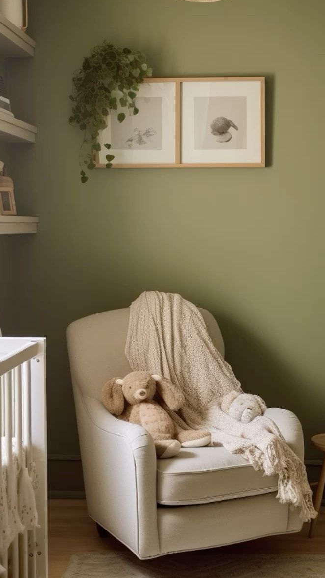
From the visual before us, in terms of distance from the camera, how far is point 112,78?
351 cm

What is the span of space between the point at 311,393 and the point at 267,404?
0.68 ft

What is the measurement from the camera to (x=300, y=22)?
11.7 feet

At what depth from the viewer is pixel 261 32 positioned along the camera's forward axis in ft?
11.7

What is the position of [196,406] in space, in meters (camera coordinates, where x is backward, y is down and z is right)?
(-3.25, 0.49, 0.14)

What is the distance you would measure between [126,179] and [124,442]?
4.63 feet

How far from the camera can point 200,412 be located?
10.6 ft

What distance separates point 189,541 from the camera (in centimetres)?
269

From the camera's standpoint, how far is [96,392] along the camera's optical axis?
10.4ft

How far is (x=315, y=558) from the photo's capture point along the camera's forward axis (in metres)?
2.96

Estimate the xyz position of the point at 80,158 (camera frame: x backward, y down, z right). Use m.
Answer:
(-3.66, -0.61, -0.38)

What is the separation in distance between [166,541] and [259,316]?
4.25 feet

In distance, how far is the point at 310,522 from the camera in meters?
3.26

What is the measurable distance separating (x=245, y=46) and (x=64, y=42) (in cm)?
84

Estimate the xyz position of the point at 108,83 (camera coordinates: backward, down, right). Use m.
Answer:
(-3.54, -0.93, -0.24)

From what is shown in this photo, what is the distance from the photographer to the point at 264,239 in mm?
3631

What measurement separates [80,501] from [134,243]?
123 centimetres

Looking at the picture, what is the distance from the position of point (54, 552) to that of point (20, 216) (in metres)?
1.41
